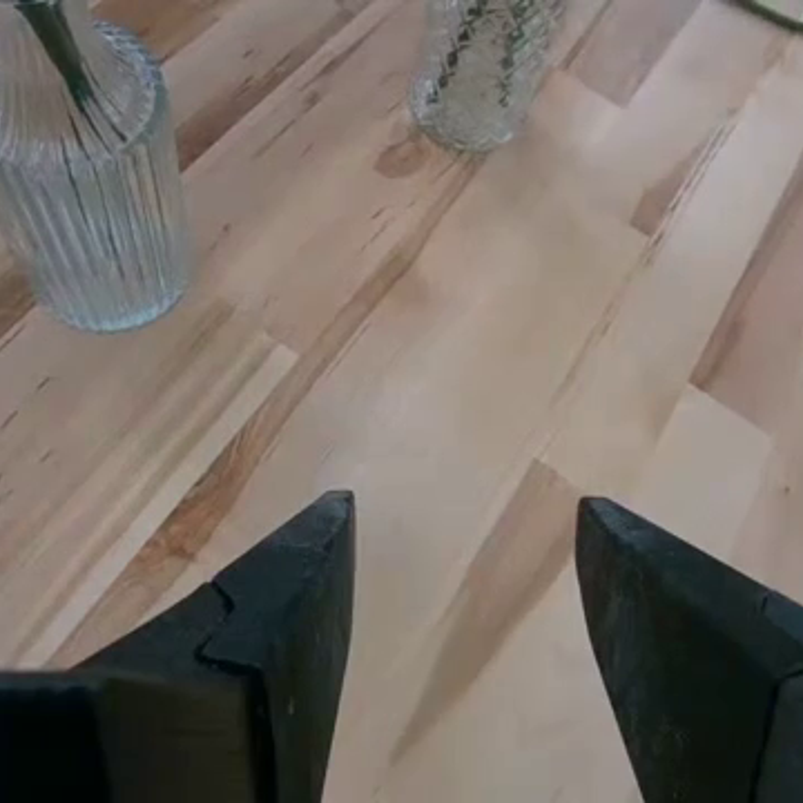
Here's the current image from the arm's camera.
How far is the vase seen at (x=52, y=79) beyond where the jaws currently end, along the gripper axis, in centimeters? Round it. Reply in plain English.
To be level with the vase seen at (x=52, y=79), the gripper must still advance 10 cm.

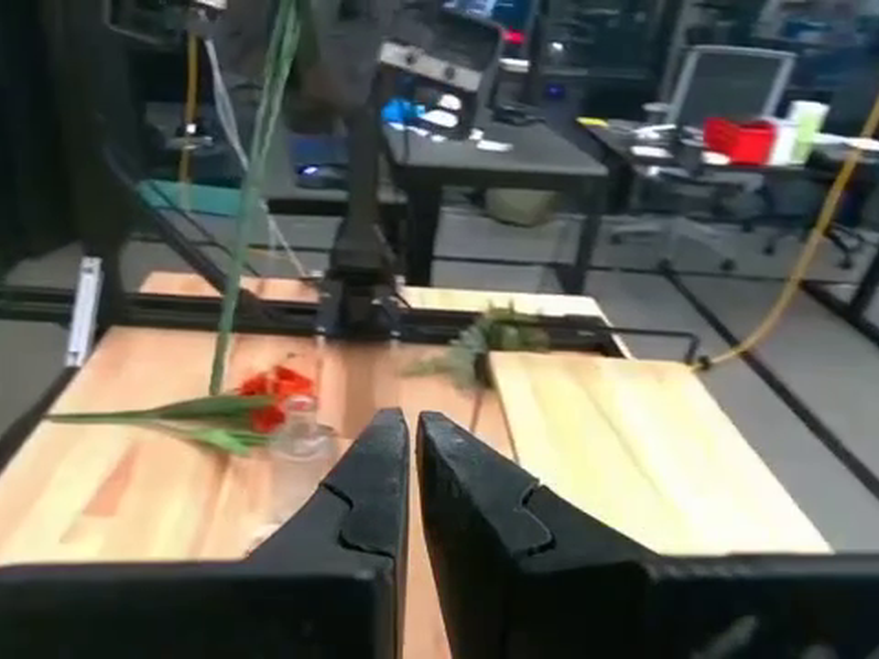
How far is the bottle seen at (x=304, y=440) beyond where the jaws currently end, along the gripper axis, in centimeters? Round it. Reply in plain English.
To be level with the bottle seen at (x=304, y=440), the gripper must still advance 37 cm.

